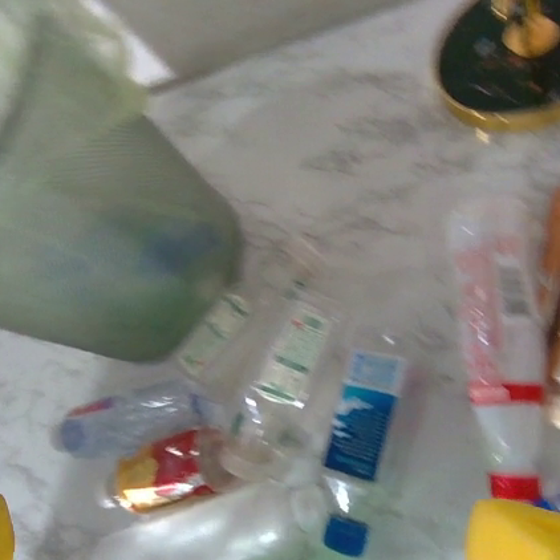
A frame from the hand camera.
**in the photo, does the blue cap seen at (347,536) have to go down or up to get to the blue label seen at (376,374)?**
up

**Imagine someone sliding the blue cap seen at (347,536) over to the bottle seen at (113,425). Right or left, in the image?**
left

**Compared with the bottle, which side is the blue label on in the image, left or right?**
right

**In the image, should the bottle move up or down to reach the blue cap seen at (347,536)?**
down

